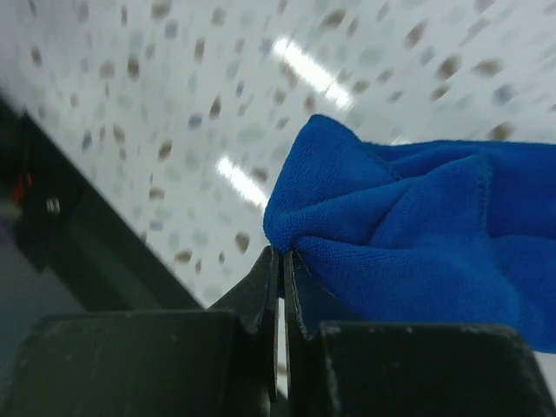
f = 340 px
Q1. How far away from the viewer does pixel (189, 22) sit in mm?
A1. 348 mm

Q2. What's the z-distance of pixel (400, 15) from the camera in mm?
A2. 297 mm

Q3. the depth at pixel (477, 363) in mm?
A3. 31 mm

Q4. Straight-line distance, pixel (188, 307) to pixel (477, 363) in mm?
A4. 359 mm

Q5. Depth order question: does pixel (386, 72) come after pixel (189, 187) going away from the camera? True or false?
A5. False

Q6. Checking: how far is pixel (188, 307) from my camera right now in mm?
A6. 359 mm

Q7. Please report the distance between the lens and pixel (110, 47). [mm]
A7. 373 mm

